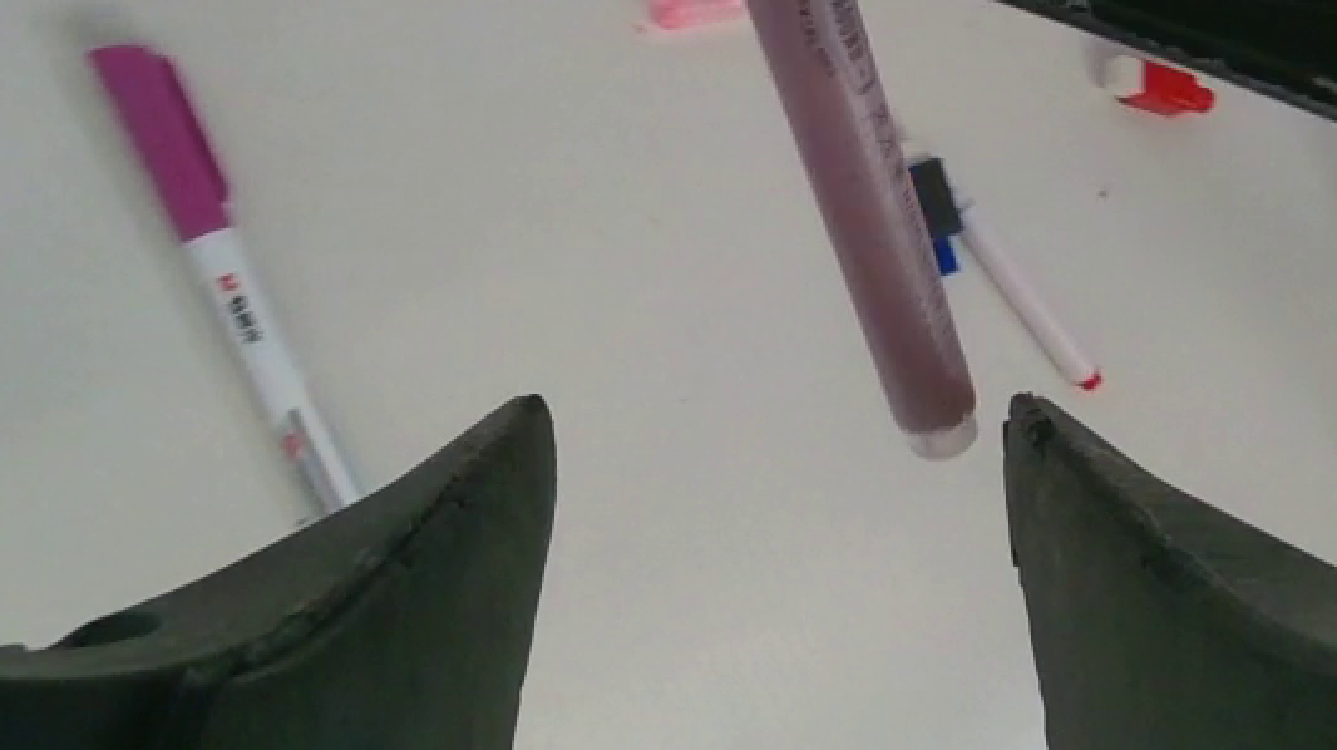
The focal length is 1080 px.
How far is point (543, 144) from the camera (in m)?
0.264
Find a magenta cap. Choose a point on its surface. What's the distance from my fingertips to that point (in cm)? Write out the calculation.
Where the fingertips would meet: at (779, 421), depth ≈ 14.9 cm
Magenta cap: at (139, 76), depth ≈ 21.8 cm
Ahead = object depth − fingertip depth = 21.8 − 14.9 = 6.9 cm
Right of the fingertips ≈ -13.2 cm
Down from the fingertips ≈ -6.2 cm
Total distance = √(ahead² + right² + down²) = √(6.9² + (-13.2)² + (-6.2)²) = 16.1 cm
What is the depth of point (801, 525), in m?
0.289
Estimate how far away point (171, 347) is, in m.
0.224
